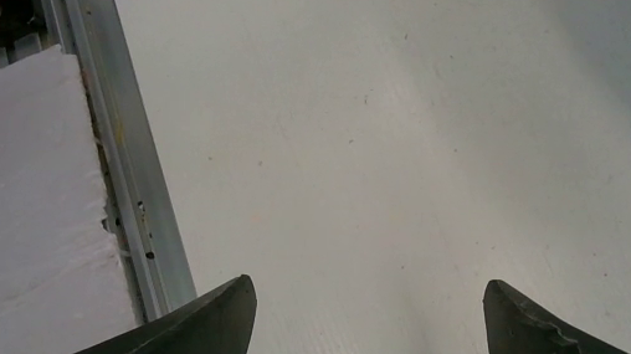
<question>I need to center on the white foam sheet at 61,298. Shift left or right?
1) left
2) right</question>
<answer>1)</answer>
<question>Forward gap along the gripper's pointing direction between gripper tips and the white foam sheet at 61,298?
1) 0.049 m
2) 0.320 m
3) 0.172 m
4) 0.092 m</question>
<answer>4)</answer>
